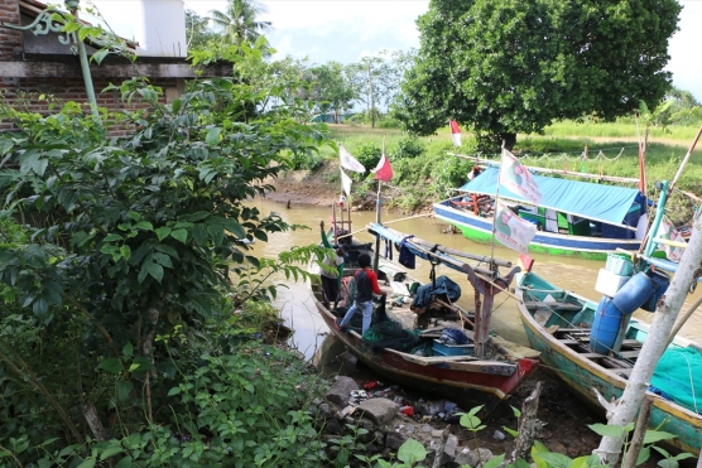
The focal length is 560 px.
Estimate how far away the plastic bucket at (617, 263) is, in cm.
677.0
